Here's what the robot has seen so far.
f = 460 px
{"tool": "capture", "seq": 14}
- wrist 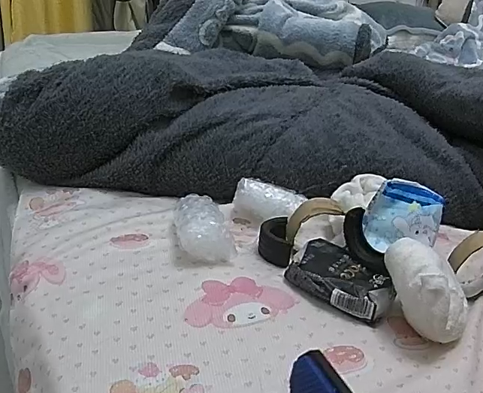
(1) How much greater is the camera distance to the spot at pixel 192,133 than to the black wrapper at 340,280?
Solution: Taking the black wrapper at 340,280 as the reference, the spot at pixel 192,133 is farther away by 0.120 m.
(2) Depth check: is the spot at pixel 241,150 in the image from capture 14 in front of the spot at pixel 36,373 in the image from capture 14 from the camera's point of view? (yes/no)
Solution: No.
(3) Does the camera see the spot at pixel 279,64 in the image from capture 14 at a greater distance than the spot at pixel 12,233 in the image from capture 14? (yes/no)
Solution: Yes.
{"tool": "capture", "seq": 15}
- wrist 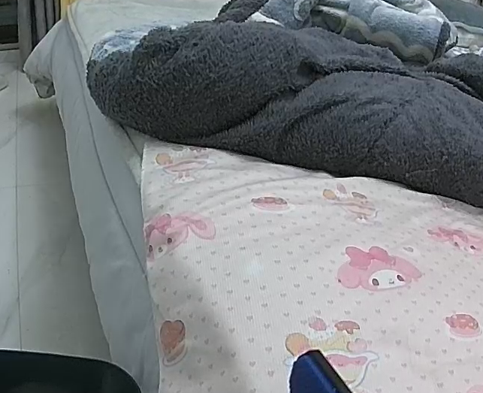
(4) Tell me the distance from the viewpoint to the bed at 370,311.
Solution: The estimated depth of the bed at 370,311 from the camera is 0.292 m.
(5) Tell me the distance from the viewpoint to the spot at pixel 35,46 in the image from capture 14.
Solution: The scene depth at the spot at pixel 35,46 in the image from capture 14 is 1.090 m.
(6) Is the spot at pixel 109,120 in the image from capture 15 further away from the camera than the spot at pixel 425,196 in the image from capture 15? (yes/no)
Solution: Yes.
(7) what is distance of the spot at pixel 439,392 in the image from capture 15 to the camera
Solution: The scene depth at the spot at pixel 439,392 in the image from capture 15 is 0.246 m.
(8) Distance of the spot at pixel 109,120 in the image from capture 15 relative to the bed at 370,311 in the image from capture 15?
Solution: Between the bed at 370,311 in the image from capture 15 and the spot at pixel 109,120 in the image from capture 15, the distance is 0.393 m.
